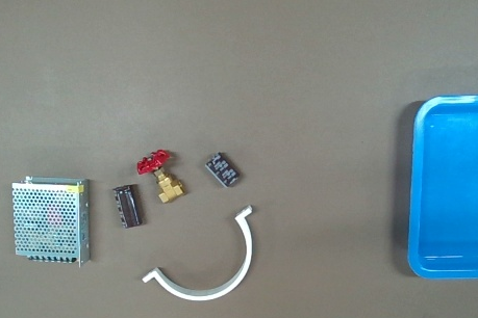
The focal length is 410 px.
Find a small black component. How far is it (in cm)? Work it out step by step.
Position in the image: (124, 193)
Edges: (124, 186), (132, 227)
Span in pixels = √((132 - 124)² + (227 - 186)²) = 42 px
Actual span ≈ 6.2 cm
Depth = focal length · actual span / span in pixels = 410 · 6.2 / 42 = 60.5 cm
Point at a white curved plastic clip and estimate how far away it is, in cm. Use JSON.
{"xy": [199, 295], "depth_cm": 62.8}
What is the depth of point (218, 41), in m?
0.578
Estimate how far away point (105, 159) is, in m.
0.613
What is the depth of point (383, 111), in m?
0.586
